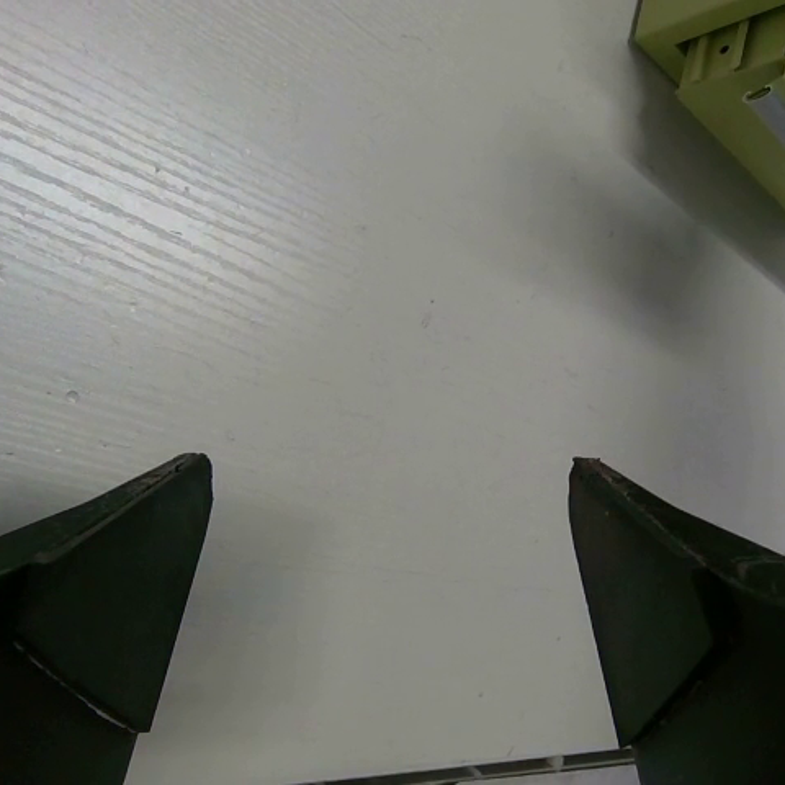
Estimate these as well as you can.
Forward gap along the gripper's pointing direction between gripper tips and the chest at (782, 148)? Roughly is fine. Approx. 252mm
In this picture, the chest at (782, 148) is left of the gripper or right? Right
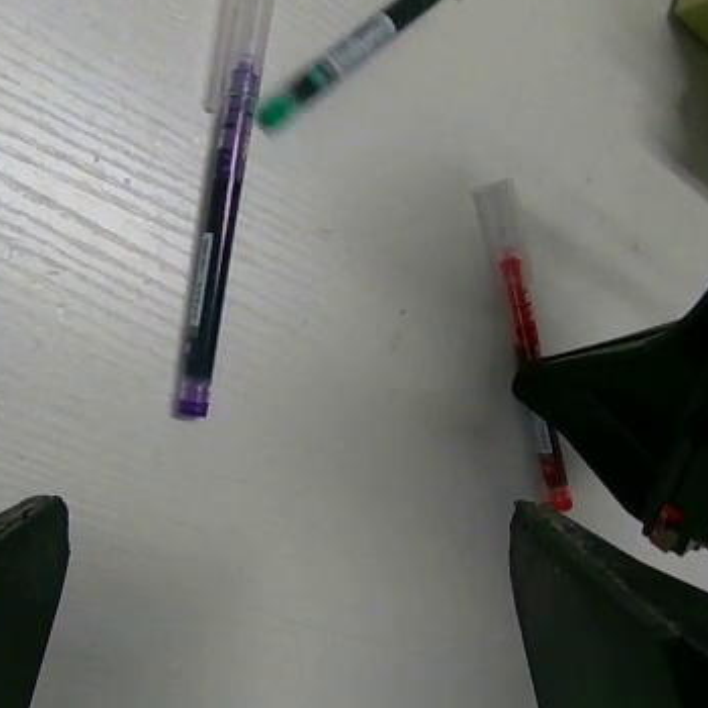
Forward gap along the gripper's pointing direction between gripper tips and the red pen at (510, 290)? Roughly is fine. Approx. 164mm
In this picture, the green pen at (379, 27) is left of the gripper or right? Right
